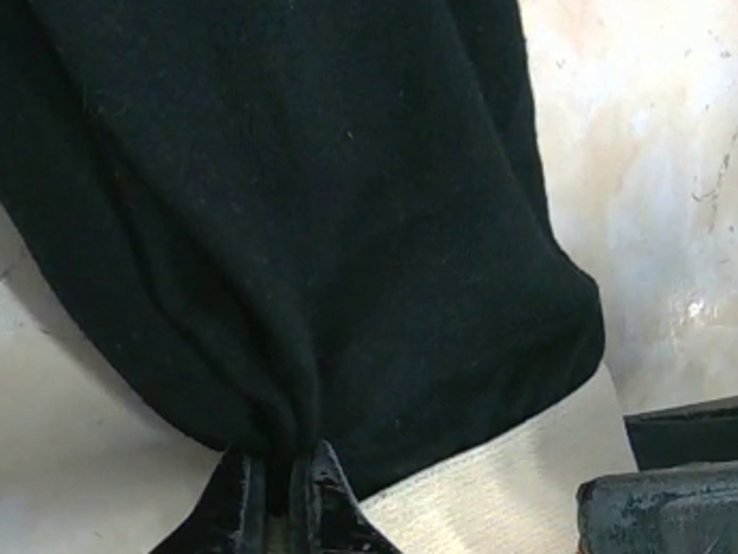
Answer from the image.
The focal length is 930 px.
From the camera, the surface at (349, 356) is more distant than the surface at (71, 26) by 3.4cm.
Comparing the surface at (39, 93) and the surface at (602, 383), the smaller distance from the camera belongs to the surface at (39, 93).
The surface at (644, 73) sits 19.1cm from the camera.
The surface at (75, 409) appears at a camera distance of 12.9cm.
As far as I can tell, the surface at (610, 501) is 14.4cm from the camera.
